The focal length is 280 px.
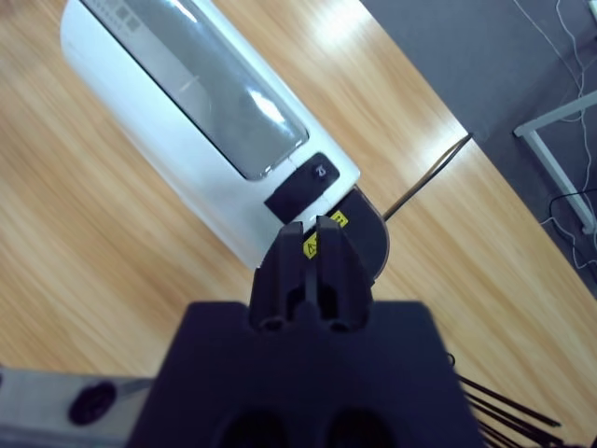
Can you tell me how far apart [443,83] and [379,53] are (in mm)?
1220

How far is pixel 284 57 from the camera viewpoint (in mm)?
404

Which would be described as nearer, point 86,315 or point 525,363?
point 86,315

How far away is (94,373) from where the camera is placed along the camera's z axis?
0.314 m

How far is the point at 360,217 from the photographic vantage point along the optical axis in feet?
0.745

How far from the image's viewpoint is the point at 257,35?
0.397 m

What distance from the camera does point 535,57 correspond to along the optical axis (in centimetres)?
159.0

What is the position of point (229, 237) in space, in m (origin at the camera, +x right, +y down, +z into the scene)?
(-0.058, 0.000, 0.209)

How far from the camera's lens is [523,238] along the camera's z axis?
48.1cm

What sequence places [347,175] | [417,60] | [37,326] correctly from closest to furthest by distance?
1. [347,175]
2. [37,326]
3. [417,60]

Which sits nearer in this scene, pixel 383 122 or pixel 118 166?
pixel 118 166

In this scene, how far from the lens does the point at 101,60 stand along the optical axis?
157mm

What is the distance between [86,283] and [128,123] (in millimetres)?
239

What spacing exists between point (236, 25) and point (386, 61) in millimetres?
235

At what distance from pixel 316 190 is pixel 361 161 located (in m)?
0.280

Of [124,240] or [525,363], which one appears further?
[525,363]

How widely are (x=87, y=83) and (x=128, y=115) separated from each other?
1.58 inches

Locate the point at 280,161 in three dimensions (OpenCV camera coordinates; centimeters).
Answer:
(-1.5, -4.5, 16.3)

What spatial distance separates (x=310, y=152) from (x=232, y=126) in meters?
0.047

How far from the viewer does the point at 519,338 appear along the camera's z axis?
1.511 ft

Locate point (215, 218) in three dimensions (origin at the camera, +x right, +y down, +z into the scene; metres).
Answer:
(-0.064, -0.013, 0.195)

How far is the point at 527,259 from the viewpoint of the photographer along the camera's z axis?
47.9 centimetres

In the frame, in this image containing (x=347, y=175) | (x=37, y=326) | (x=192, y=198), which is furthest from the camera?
(x=37, y=326)
